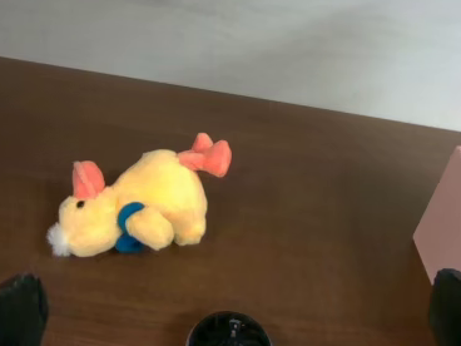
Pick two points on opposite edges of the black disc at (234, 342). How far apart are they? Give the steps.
Real size ≈ 4.9 cm
Edges: (187, 342), (269, 342)
Apparent size = 269 - 187 = 82 px
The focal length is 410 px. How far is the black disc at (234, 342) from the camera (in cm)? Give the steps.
Depth = focal length × real size / apparent size = 410 × 4.9 / 82 = 24.5 cm
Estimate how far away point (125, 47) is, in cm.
60.6
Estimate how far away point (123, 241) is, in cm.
30.5
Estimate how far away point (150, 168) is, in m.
0.315
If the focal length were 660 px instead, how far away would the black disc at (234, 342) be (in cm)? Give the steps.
Depth = focal length × real size / apparent size = 660 × 4.9 / 82 = 39.4 cm
